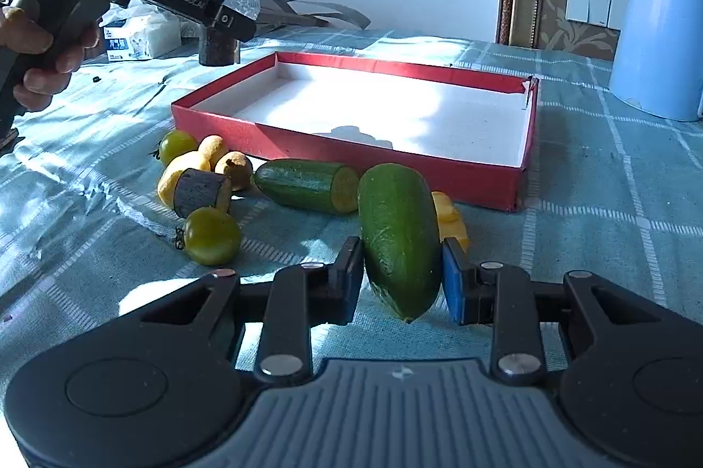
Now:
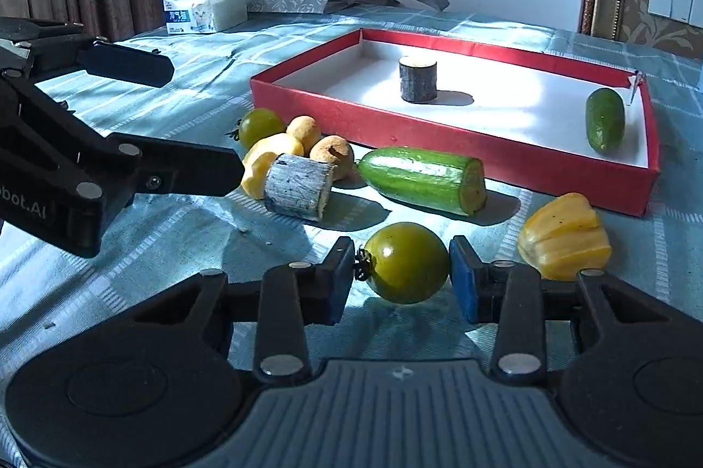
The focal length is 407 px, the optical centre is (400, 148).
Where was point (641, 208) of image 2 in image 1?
[510, 203]
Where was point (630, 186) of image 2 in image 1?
[495, 183]
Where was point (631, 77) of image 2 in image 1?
[525, 82]
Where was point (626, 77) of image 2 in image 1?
[520, 83]
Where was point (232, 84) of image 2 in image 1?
[161, 108]
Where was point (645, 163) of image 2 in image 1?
[518, 162]
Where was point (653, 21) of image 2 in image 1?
[571, 27]
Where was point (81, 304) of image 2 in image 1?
[32, 299]
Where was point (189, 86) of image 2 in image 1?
[124, 111]
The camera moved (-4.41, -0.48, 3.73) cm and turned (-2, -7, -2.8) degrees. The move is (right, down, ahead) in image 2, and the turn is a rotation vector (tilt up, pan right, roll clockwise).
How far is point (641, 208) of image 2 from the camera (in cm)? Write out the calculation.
In image 1: (510, 203)
Lens distortion: too large to triangulate
Depth by eye ≈ 21.4 cm
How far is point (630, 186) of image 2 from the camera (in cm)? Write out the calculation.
In image 1: (495, 183)
Lens distortion: too large to triangulate
Depth by eye ≈ 21.1 cm
